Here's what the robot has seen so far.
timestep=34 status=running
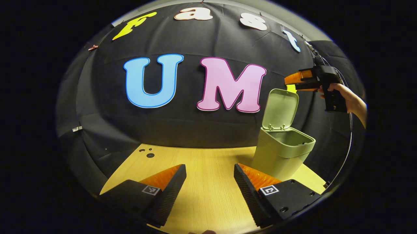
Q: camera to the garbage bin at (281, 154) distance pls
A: 250 mm.
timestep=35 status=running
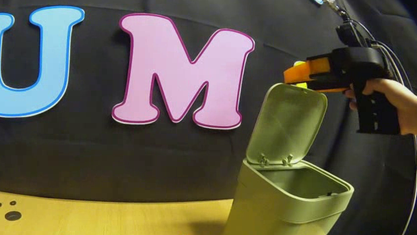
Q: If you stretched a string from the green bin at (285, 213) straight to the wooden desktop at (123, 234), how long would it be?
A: 412 mm.
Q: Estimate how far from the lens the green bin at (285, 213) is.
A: 294 mm.
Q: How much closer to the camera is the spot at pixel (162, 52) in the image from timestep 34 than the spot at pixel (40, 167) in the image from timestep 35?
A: 65 mm.
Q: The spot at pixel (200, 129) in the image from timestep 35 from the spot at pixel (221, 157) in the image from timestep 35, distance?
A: 132 mm.
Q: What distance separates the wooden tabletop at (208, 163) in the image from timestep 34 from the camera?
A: 540 mm.
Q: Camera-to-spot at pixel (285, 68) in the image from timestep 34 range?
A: 469 mm.
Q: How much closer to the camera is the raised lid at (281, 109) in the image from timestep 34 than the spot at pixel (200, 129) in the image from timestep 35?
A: 195 mm.
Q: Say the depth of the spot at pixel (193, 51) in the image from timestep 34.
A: 391 mm.
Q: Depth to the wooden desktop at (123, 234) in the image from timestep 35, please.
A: 451 mm.
